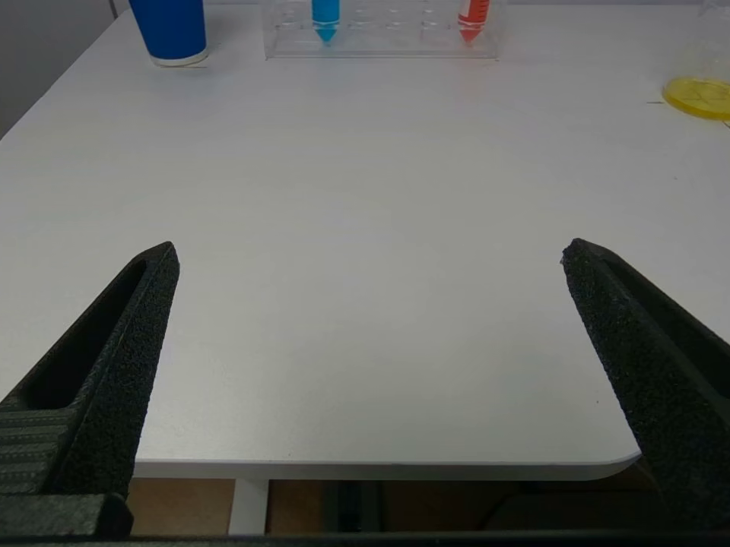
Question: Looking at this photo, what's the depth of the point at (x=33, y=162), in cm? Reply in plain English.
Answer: About 36.0cm from the camera.

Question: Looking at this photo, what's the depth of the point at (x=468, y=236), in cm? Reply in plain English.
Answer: About 31.5cm from the camera.

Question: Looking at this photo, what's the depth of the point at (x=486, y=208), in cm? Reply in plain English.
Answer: About 33.5cm from the camera.

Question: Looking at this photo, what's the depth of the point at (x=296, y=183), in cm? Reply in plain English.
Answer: About 34.9cm from the camera.

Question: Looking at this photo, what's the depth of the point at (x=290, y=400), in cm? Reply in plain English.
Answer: About 23.2cm from the camera.

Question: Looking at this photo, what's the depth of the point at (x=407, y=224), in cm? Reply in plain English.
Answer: About 32.2cm from the camera.

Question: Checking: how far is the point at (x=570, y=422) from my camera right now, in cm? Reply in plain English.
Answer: About 22.9cm from the camera.

